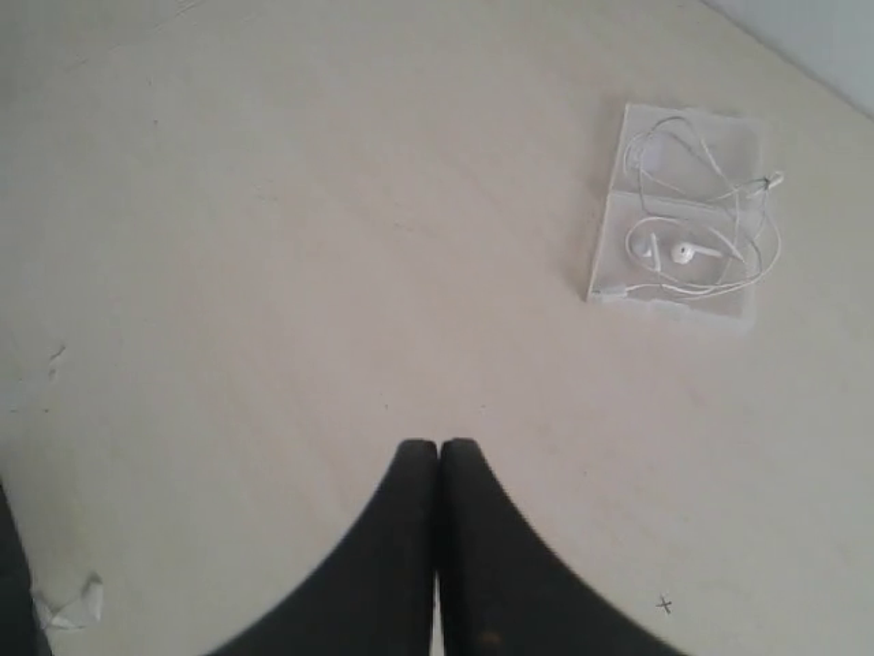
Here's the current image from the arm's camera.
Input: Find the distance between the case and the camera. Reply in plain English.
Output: The camera depth at the case is 20.5 in.
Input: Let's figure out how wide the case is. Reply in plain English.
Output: The physical width of the case comes out to 5.0 in.
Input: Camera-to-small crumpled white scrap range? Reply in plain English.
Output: The distance between the camera and the small crumpled white scrap comes out to 17.0 in.
